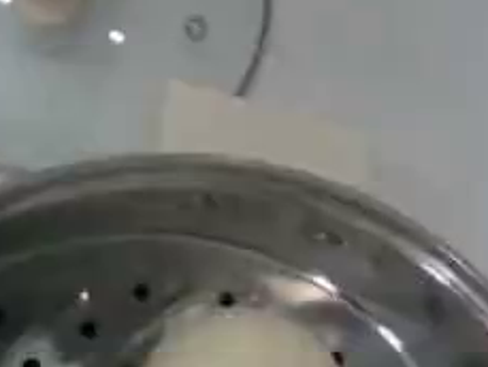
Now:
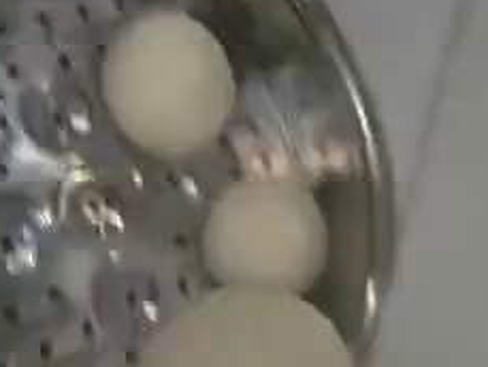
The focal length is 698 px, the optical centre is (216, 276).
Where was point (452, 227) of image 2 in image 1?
out of view
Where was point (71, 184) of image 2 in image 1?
out of view
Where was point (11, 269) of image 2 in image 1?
out of view
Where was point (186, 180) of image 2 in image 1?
out of view
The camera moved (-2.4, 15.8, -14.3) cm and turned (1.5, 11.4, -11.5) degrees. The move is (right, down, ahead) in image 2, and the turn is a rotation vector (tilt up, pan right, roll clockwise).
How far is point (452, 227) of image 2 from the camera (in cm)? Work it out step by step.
Same point in image 1: out of view, so can't triangulate
Depth by eye ≈ 64.1 cm
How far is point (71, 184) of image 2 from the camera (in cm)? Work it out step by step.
Same point in image 1: out of view, so can't triangulate
Depth by eye ≈ 37.0 cm
